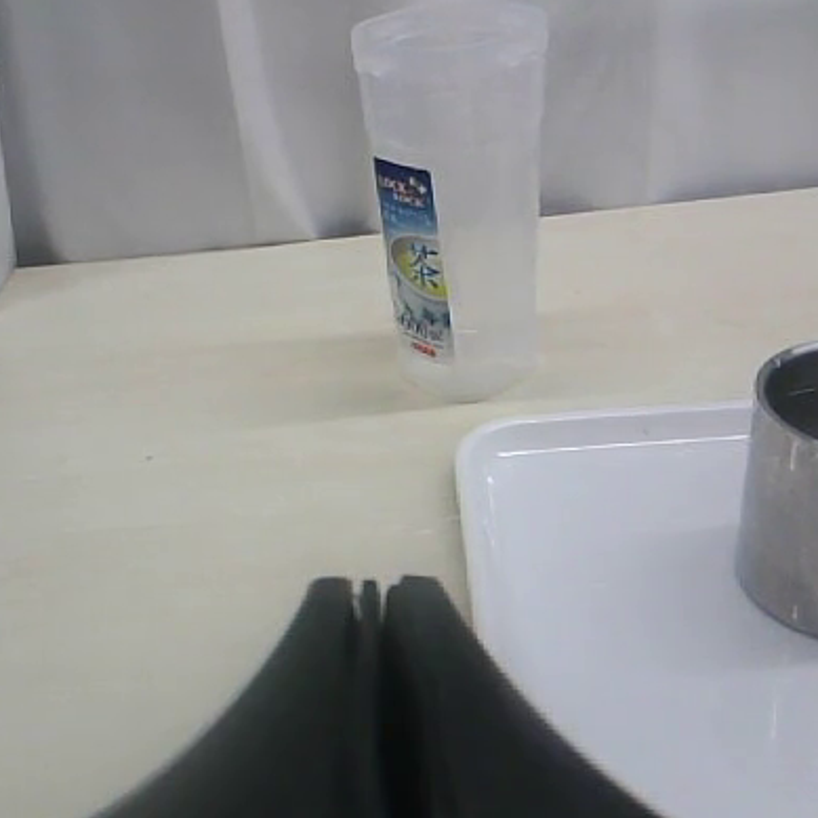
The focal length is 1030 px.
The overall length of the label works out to 9.4 centimeters.
